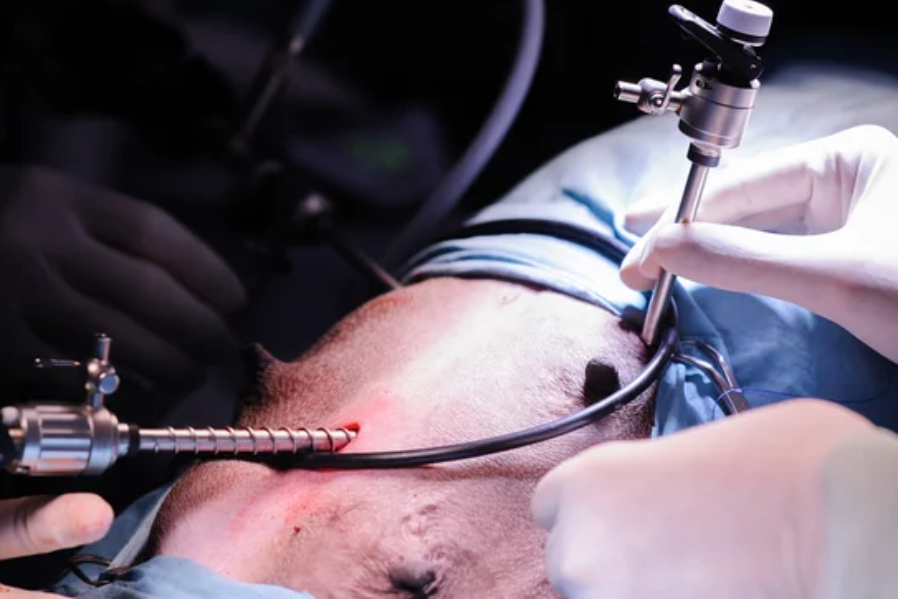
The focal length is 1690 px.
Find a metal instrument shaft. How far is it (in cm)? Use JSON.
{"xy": [237, 440], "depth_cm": 55.9}
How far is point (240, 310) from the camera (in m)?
0.816
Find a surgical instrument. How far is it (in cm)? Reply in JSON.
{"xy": [100, 434], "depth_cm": 51.7}
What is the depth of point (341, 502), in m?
0.580
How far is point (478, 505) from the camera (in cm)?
58.1
